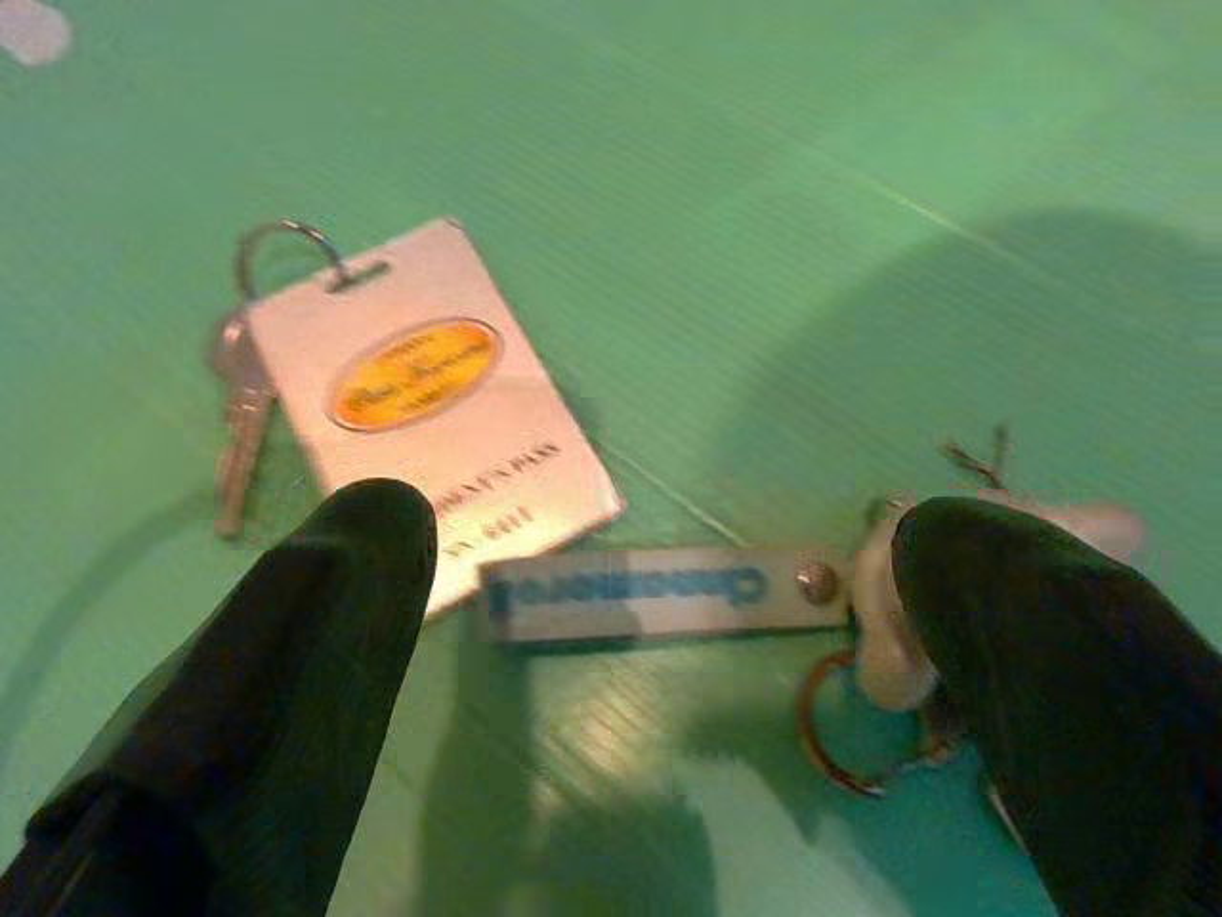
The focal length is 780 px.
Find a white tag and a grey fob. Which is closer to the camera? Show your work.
White tag: at (432, 392), depth ≈ 16.7 cm
Grey fob: at (638, 583), depth ≈ 14.3 cm
Compare the depths: 14.3 < 16.7
Closer to the camera: grey fob
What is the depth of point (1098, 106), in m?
0.182
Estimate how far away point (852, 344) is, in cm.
16.6
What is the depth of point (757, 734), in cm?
13.8
